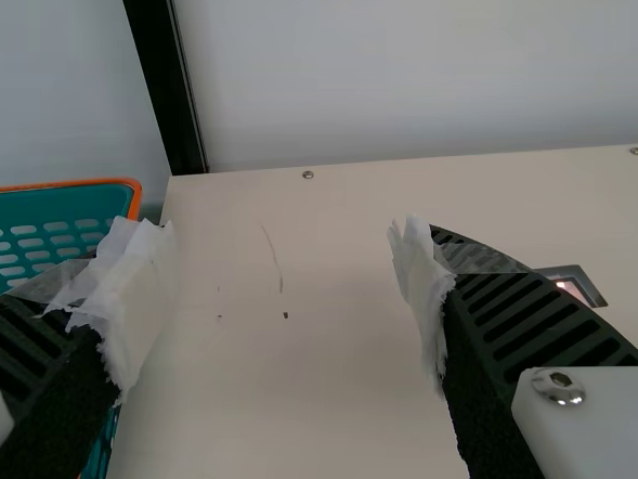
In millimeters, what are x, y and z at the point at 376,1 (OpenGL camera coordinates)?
(63, 261, -458)

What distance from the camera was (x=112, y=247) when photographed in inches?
4.28

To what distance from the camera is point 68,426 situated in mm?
82

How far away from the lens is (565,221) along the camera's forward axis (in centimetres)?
46.7

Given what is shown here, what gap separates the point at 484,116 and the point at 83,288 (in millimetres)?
573

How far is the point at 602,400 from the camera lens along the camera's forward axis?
0.06m

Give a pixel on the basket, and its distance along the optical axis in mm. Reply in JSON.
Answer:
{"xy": [36, 237], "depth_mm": 470}

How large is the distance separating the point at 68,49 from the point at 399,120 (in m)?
0.40

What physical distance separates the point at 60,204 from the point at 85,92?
0.469 feet

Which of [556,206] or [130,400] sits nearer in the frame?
[130,400]

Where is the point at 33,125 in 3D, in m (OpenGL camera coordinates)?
(-0.352, 0.141, -0.512)

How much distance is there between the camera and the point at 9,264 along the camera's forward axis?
483 mm

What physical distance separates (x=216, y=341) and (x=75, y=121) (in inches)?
13.84

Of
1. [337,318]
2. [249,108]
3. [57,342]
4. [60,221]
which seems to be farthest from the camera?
[249,108]

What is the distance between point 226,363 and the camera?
0.35m

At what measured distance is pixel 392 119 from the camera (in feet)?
1.82

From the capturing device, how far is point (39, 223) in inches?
18.09

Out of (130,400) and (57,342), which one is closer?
(57,342)
